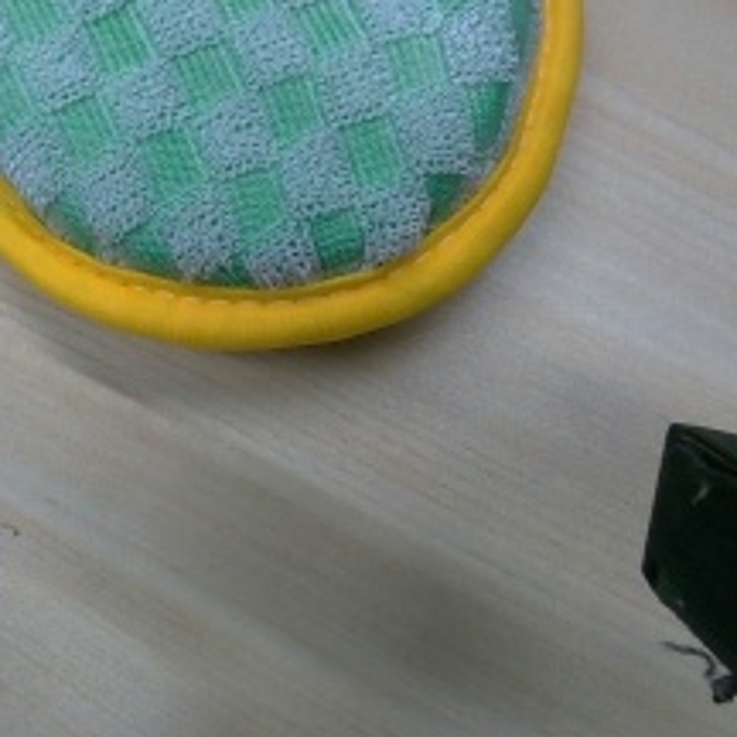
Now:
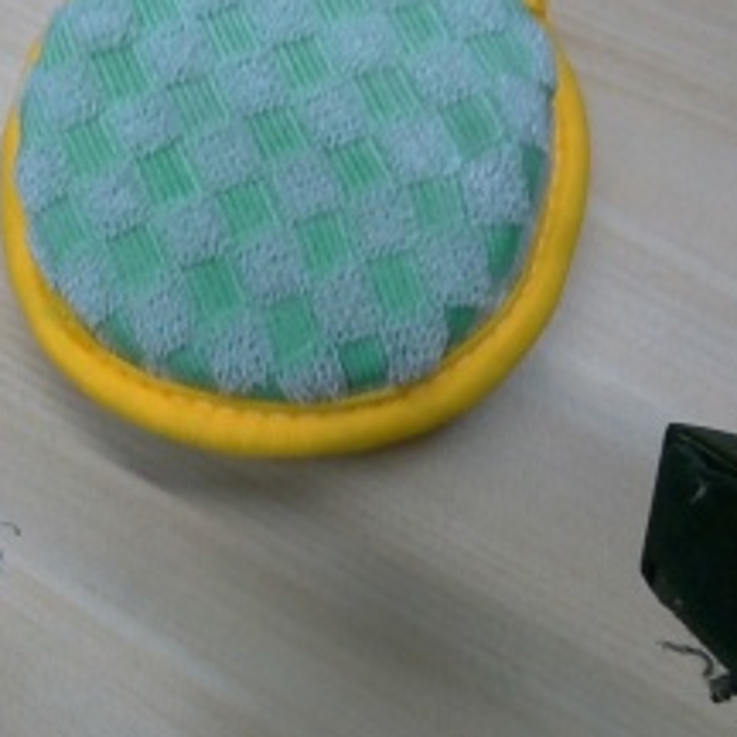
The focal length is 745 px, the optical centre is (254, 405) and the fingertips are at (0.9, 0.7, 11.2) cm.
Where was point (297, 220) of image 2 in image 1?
[263, 86]
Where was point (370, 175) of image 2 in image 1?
[342, 35]
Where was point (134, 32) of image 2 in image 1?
out of view
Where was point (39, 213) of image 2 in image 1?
out of view
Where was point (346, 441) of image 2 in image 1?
[320, 329]
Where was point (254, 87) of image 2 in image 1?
out of view
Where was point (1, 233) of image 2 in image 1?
out of view
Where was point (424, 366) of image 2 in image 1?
[405, 242]
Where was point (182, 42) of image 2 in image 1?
out of view
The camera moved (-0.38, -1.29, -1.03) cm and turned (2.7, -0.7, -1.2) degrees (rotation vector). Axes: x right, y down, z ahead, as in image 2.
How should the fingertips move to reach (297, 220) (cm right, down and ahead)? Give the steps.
In image 1: (263, 86)
Lens distortion: small
Corrected for the turn = (263, 86) rotated by (-2.7, 0.7, 1.2) degrees = (278, 127)
Parallax in y = 127 - 220 = -93 px
Pixels from centre = 127 - 405 = -278 px
Depth = (focal length * move down - pixels from centre * move ahead) / parallax = (745 * (-1.29) - (-278) * (-1.03)) / (-93) = (-961.05 - 286.34) / (-93) = -1247.39 / (-93) = 13.4 cm
Right of the camera = (x - centre x) * depth / focal length = (297 - 254) * 13.4 / 745 = 0.8 cm
Down from the camera = (y - centre y) * depth / focal length = (220 - 405) * 13.4 / 745 = -3.3 cm
From the fingertips = (right, down, depth) - fingertips = (0.8, -3.3, 13.4) - (0.9, 0.7, 11.2) = (-0.1, -4.0, 2.2) cm
Would closing now pinch that exact spot? no
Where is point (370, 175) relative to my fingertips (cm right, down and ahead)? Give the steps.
In image 1: (342, 35)
Lens distortion: small
Corrected for the turn = (342, 35) rotated by (-2.7, 0.7, 1.2) degrees = (356, 79)
Parallax in y = 79 - 175 = -96 px
Pixels from centre = 79 - 405 = -326 px
Depth = (focal length * move down - pixels from centre * move ahead) / parallax = (745 * (-1.29) - (-326) * (-1.03)) / (-96) = (-961.05 - 335.78) / (-96) = -1296.83 / (-96) = 13.5 cm
Right of the camera = (x - centre x) * depth / focal length = (370 - 254) * 13.5 / 745 = 2.1 cm
Down from the camera = (y - centre y) * depth / focal length = (175 - 405) * 13.5 / 745 = -4.2 cm
From the fingertips = (right, down, depth) - fingertips = (2.1, -4.2, 13.5) - (0.9, 0.7, 11.2) = (1.2, -4.9, 2.3) cm
Would closing now pinch that exact spot? no
